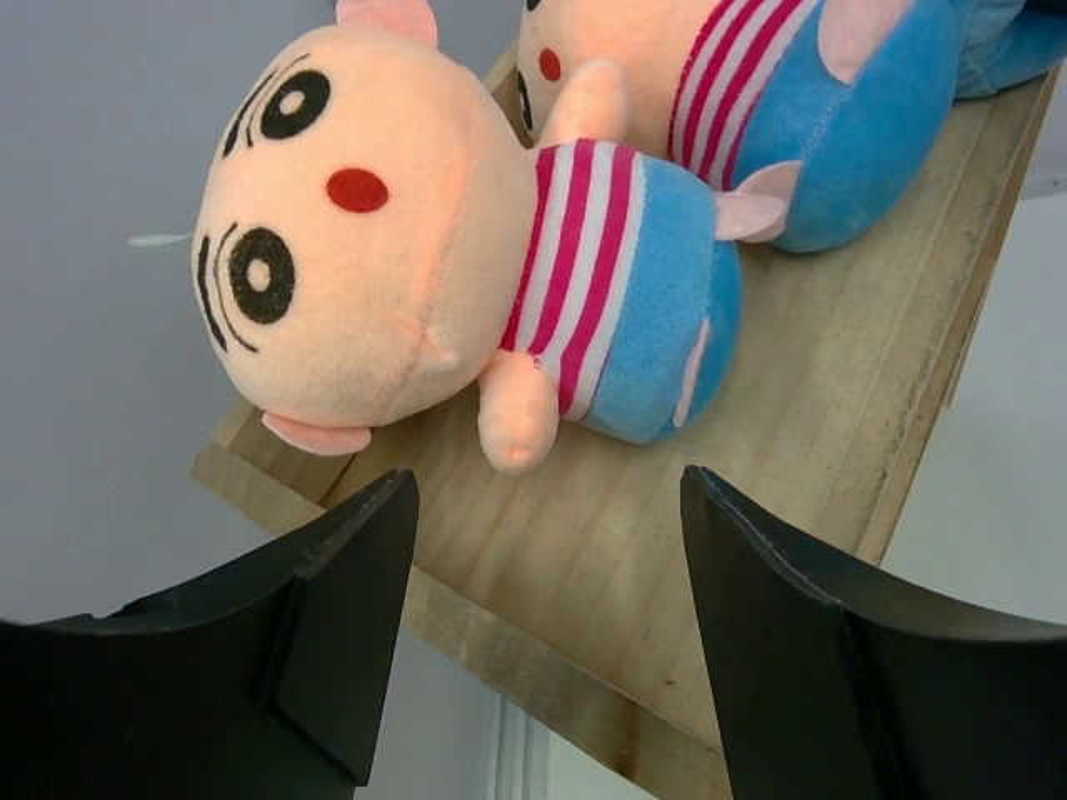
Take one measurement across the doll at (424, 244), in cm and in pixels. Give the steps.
Actual span ~ 15.4 cm
Opposite edges: (209, 175), (734, 345)
Span in the image = sqrt((734 - 209)**2 + (345 - 175)**2) = 552 px
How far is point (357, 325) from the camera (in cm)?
16.2
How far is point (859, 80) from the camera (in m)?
0.183
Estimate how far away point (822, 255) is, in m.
0.240
